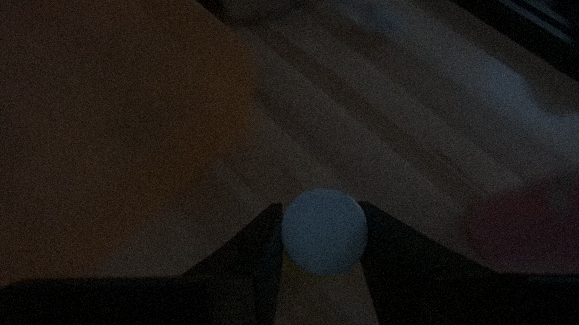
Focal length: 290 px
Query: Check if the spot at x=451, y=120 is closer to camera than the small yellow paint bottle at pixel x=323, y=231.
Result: no
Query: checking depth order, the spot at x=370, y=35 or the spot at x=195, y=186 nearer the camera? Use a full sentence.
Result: Comparing the spot at x=370, y=35 and the spot at x=195, y=186, the smaller distance from the camera belongs to the spot at x=195, y=186.
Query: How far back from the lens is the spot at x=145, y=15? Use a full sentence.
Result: From where the picture was taken, the spot at x=145, y=15 is about 250 millimeters away.
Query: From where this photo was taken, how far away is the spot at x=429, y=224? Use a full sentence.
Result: The distance from the camera to the spot at x=429, y=224 is 192 millimeters.
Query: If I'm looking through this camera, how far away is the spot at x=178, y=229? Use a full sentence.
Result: From the lens, the spot at x=178, y=229 is about 194 millimeters away.
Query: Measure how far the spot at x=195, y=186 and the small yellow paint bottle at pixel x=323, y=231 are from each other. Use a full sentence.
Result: The vector from the spot at x=195, y=186 to the small yellow paint bottle at pixel x=323, y=231 has a length of 140 millimeters.
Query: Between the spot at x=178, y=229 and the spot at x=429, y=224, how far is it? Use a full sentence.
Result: The Euclidean distance from the spot at x=429, y=224 to the spot at x=178, y=229 measures 164 millimeters.
